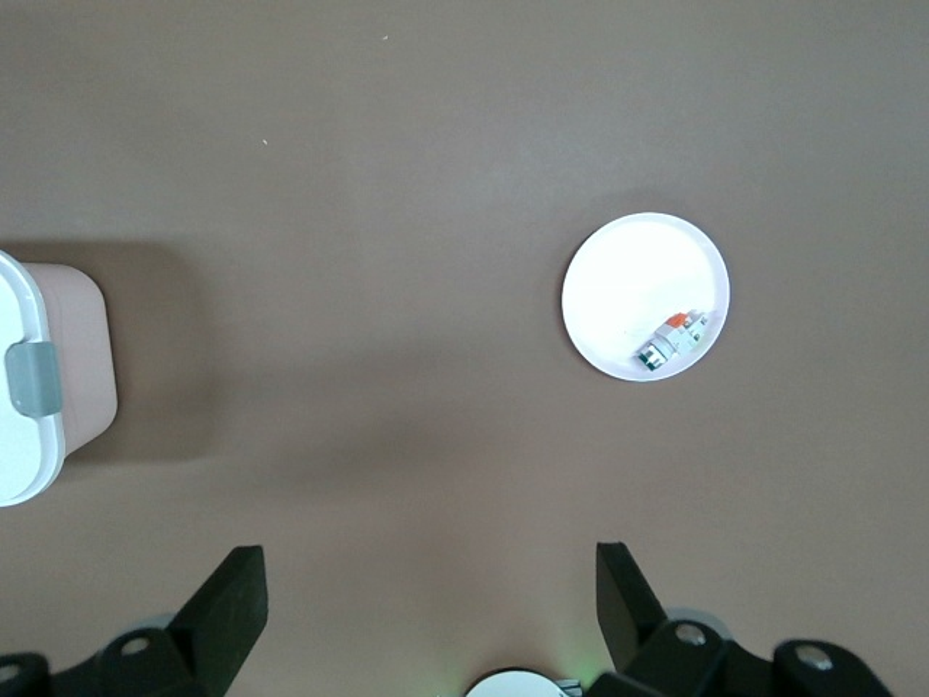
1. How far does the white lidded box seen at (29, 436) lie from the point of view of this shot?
approximately 49.4 cm
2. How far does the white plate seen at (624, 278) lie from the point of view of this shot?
approximately 62.2 cm
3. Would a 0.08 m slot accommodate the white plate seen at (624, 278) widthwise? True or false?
false
